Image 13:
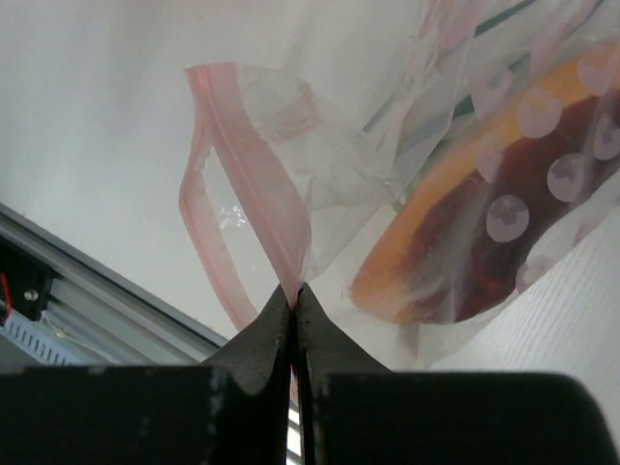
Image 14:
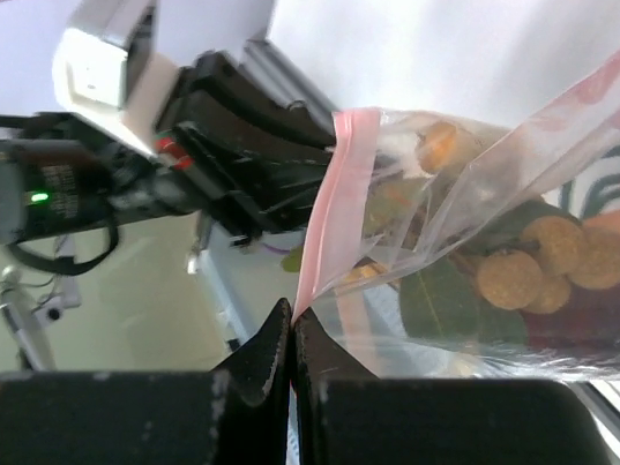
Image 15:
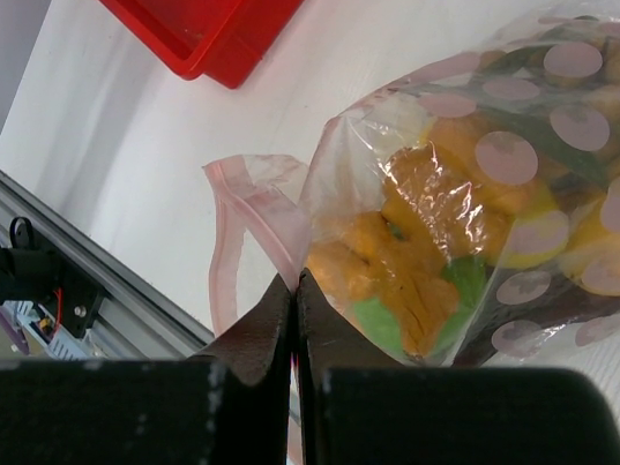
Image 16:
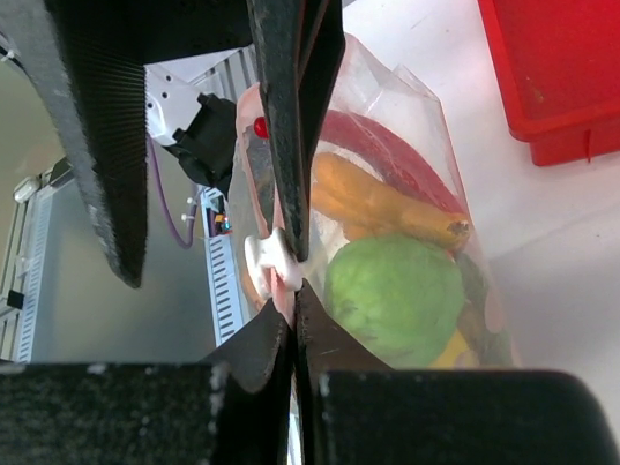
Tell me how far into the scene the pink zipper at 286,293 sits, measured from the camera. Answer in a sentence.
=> It's about 13.6 cm away.
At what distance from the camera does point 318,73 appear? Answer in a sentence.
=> I'd estimate 15.6 cm.
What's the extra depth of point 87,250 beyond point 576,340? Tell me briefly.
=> Just about 36.8 cm.
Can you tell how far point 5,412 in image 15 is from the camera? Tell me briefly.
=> Approximately 3.5 cm.
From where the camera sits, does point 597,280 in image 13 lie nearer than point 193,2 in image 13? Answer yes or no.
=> yes
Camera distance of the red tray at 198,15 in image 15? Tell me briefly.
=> 51.2 cm.
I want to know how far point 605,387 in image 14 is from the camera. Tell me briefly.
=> About 36.8 cm from the camera.
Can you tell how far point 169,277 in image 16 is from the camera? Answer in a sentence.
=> The camera is 60.5 cm from point 169,277 in image 16.
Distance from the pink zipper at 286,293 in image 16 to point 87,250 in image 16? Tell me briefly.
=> About 68.8 cm, straight-line.
